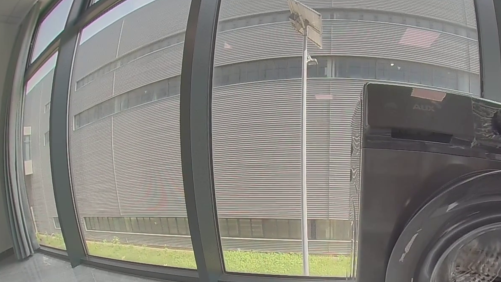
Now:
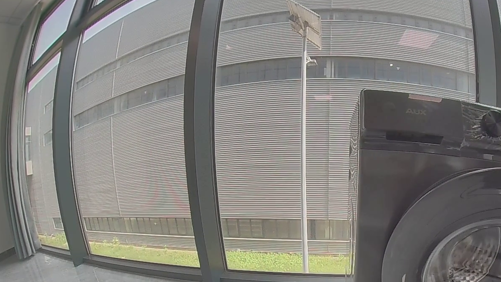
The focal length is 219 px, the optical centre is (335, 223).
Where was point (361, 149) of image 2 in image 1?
[365, 147]
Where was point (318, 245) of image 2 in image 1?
[318, 246]
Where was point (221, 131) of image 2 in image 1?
[219, 131]
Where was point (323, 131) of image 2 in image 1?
[323, 129]
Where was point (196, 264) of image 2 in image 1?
[194, 265]
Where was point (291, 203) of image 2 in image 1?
[291, 203]
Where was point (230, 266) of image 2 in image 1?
[229, 268]
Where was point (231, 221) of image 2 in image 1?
[231, 220]
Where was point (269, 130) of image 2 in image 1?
[269, 129]
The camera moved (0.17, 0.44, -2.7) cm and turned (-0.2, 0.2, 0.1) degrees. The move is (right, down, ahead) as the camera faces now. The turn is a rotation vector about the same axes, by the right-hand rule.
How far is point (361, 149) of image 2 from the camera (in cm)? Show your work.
Match in image 1: (365, 147)
Lens distortion: small
With the camera's turn undone = (365, 147) rotated by (0.2, -0.2, -0.1) degrees = (364, 146)
Disparity in x = 364 - 361 = 3 px, too small to triangulate
Depth by eye ~ 41.9 cm
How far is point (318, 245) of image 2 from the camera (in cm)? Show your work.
Match in image 1: (318, 246)
Lens distortion: small
With the camera's turn undone = (318, 246) rotated by (0.2, -0.2, -0.1) degrees = (317, 245)
Disparity in x = 317 - 318 = -1 px, too small to triangulate
Depth by eye ~ 119.2 cm
